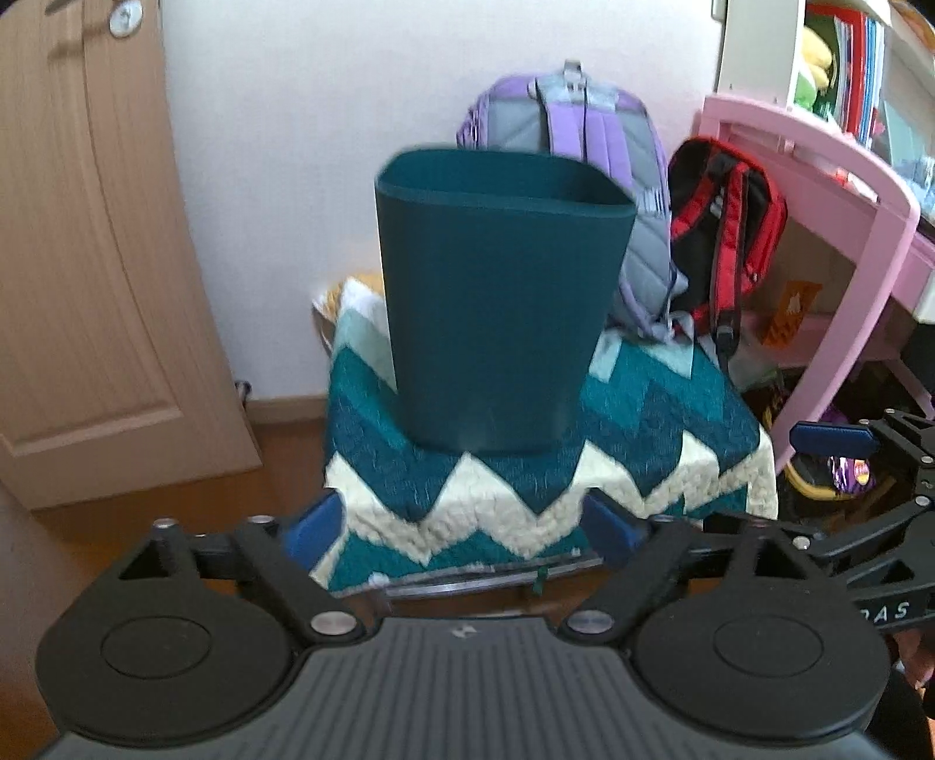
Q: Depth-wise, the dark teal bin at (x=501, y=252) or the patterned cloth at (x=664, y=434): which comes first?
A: the dark teal bin
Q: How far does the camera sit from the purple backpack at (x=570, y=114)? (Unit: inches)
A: 22 in
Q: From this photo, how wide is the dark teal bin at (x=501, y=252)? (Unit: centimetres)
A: 20 cm
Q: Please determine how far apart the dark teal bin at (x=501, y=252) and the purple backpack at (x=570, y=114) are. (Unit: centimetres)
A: 41 cm
